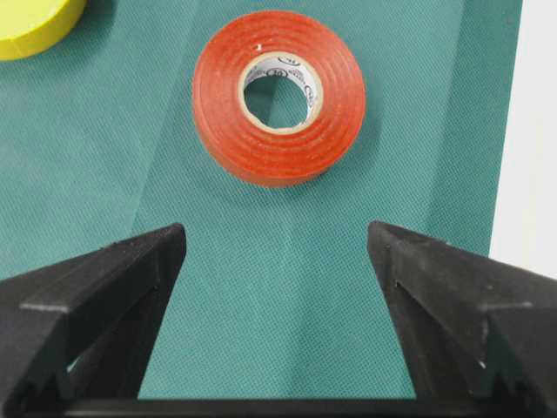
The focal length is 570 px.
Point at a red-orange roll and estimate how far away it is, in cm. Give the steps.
Location: (262, 43)
Edge pixels: (192, 98), (365, 98)
Size in pixels = 365 − 192 = 173 px
Actual size ≈ 7.3 cm
Depth = focal length × actual size ÷ size in pixels = 570 × 7.3 ÷ 173 = 24.1 cm
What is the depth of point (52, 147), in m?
0.239
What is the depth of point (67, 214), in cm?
23.5
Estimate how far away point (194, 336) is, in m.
0.234
